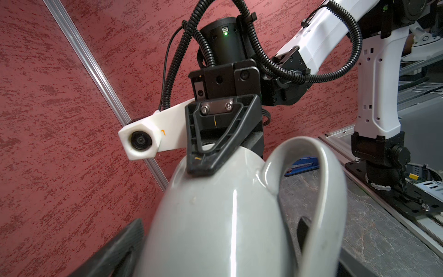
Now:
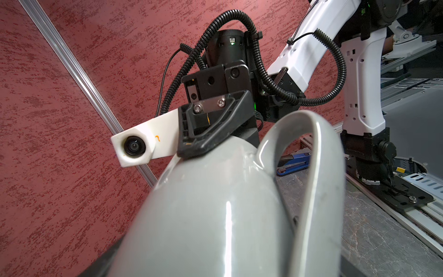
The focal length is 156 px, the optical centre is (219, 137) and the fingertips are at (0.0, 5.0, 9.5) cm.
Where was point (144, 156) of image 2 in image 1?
[150, 150]
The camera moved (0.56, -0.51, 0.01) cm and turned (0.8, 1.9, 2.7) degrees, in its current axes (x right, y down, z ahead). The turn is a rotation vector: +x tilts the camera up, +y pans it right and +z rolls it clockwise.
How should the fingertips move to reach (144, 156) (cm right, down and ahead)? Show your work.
Same point in image 1: (150, 150)
Lens distortion: small
Without the rotation = (150, 150) rotated by (-0.8, -1.9, -2.7) degrees = (144, 156)
Shift in x = 144 - 144 = 0 px, too small to triangulate
Depth ~ 15.6 cm
Right of the camera = (x - centre x) * depth / focal length = (144 - 219) * 15.6 / 156 = -7.5 cm
Down from the camera = (y - centre y) * depth / focal length = (156 - 137) * 15.6 / 156 = 1.9 cm
From the fingertips = (right, down, depth) - fingertips = (-7.5, 1.9, 15.6) - (0.0, 5.0, 9.5) = (-7.5, -3.1, 6.1) cm
Between the fingers? no
